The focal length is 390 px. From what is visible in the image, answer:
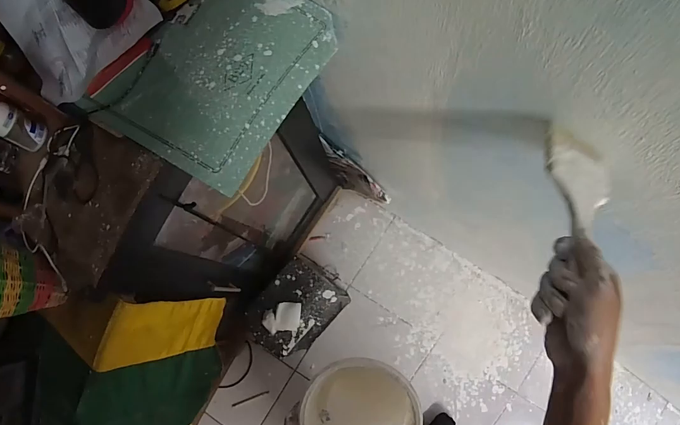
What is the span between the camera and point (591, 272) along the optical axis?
0.239 meters

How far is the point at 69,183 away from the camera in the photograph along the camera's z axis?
1.242 feet

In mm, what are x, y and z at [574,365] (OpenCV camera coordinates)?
(174, 108, 234)

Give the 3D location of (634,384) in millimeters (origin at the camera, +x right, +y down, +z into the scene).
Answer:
(953, 513, 895)

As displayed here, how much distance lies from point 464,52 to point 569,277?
9.01 inches

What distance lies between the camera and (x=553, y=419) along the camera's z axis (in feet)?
0.820

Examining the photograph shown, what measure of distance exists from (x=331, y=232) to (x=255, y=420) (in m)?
0.602

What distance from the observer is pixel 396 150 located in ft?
2.212

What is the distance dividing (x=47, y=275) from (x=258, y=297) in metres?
0.547

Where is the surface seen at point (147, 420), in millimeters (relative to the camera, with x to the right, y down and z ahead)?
(-367, 357, 576)

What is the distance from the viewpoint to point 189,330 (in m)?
0.621

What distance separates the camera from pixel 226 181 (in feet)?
1.275

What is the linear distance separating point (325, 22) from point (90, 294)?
391 millimetres

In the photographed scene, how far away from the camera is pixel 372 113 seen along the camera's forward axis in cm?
60.4

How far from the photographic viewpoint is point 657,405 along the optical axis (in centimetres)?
85.7

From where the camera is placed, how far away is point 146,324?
0.492 meters
